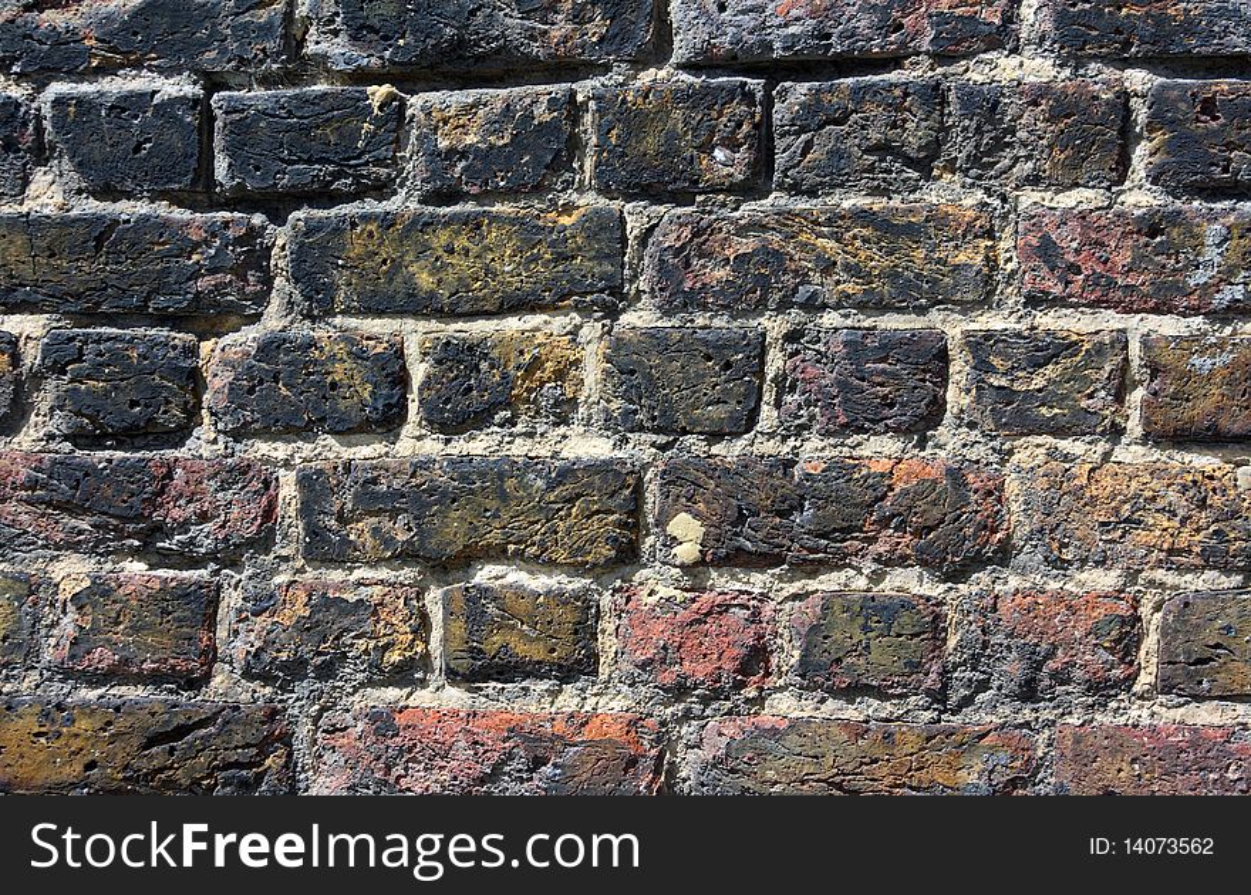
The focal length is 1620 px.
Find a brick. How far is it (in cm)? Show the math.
Pixel: (485, 753)
Opposite edges: (314, 750), (658, 756)
Apparent size = sqrt((658 - 314)^2 + (756 - 750)^2) = 344 px
True size: about 22.0 cm
Depth = focal length * true size / apparent size = 1620 * 22.0 / 344 = 103.6 cm
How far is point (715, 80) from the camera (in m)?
1.014
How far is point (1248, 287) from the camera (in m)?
0.993
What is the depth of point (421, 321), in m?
1.034
